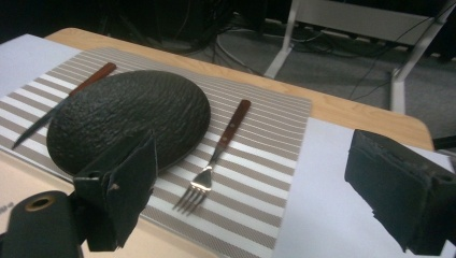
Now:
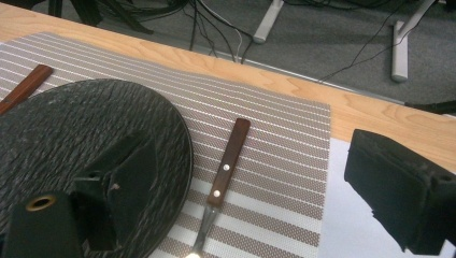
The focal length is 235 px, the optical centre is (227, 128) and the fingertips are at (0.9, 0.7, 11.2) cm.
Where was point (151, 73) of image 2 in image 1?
[182, 73]
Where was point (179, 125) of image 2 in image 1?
[202, 98]
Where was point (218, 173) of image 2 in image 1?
[226, 129]
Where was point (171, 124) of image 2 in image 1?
[196, 97]
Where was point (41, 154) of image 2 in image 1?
[106, 112]
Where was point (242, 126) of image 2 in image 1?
[245, 103]
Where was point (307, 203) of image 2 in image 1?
[287, 151]
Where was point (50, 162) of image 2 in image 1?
[111, 117]
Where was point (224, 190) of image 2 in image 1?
[229, 139]
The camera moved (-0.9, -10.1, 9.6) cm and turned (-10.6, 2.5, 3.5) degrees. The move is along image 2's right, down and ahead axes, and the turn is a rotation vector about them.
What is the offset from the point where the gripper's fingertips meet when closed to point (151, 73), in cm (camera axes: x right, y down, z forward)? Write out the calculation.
Match in image 1: (182, 73)
Lens distortion: small
Corrected for the turn = (182, 73) rotated by (10.6, -2.5, -3.5) degrees = (163, 27)
Parallax in y = 27 - 73 = -46 px
Pixels from centre = 27 - 128 = -101 px
Depth = (focal length * move down - pixels from centre * move ahead) / parallax = (235 * (-10.1) - (-101) * 9.6) / (-46) = (-2373.5 - (-969.6)) / (-46) = -1403.9 / (-46) = 30.5 cm
Right of the camera ≈ -10.0 cm
Down from the camera ≈ -7.2 cm
Offset = (right, down, depth) - fingertips = (-10.0, -7.2, 30.5) - (0.9, 0.7, 11.2) = (-10.9, -7.9, 19.3) cm
If I closed now, would that point be between the fingertips? no
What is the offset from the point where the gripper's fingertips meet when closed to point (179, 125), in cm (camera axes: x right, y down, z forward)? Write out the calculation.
Match in image 1: (202, 98)
Lens distortion: small
Corrected for the turn = (202, 98) rotated by (10.6, -2.5, -3.5) degrees = (187, 54)
Parallax in y = 54 - 125 = -71 px
Pixels from centre = 54 - 128 = -74 px
Depth = (focal length * move down - pixels from centre * move ahead) / parallax = (235 * (-10.1) - (-74) * 9.6) / (-71) = (-2373.5 - (-710.4)) / (-71) = -1663.1 / (-71) = 23.4 cm
Right of the camera = (x - centre x) * depth / focal length = (179 - 227) * 23.4 / 235 = -4.8 cm
Down from the camera = (y - centre y) * depth / focal length = (125 - 128) * 23.4 / 235 = -0.3 cm
Offset = (right, down, depth) - fingertips = (-4.8, -0.3, 23.4) - (0.9, 0.7, 11.2) = (-5.7, -1.0, 12.2) cm
If I closed now, would that point be between the fingertips? no
